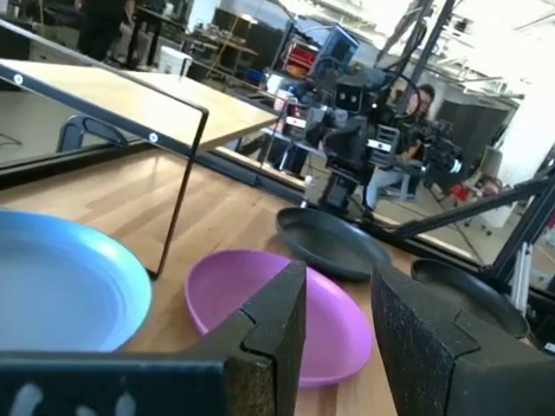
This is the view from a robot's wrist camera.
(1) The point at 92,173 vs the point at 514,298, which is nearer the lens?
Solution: The point at 92,173 is nearer.
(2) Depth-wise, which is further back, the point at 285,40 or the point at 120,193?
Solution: The point at 285,40 is deeper.
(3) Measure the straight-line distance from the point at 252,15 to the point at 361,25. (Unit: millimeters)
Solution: approx 1315 mm
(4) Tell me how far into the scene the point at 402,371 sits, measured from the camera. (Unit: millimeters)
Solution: 79 mm from the camera.
